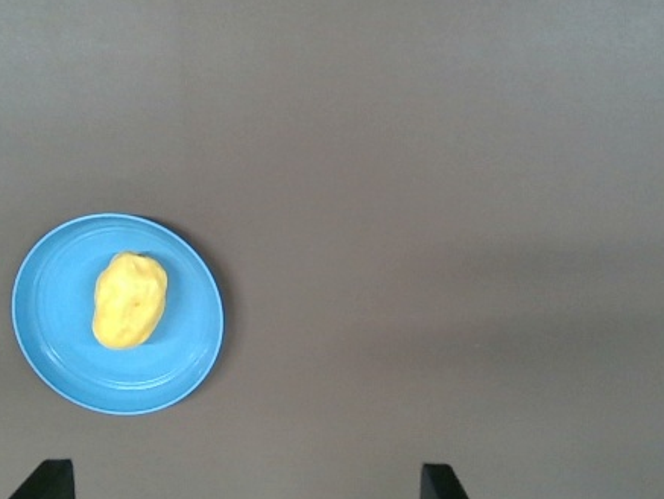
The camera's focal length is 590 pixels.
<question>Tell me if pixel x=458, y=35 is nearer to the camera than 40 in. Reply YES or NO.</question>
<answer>YES</answer>
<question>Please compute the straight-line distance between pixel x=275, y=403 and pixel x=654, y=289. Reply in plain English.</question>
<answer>As the crow flies, pixel x=275, y=403 to pixel x=654, y=289 is 15.1 in.</answer>
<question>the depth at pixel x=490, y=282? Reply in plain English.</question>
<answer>The camera is separated from pixel x=490, y=282 by 22.5 in.</answer>
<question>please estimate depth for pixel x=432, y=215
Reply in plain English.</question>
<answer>In this image, the depth of pixel x=432, y=215 is roughly 21.9 in.</answer>
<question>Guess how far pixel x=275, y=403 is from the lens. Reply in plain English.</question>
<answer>Pixel x=275, y=403 lies at roughly 23.0 in from the camera.</answer>
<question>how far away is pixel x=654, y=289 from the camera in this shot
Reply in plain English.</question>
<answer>The distance between the lens and pixel x=654, y=289 is 22.9 in.</answer>
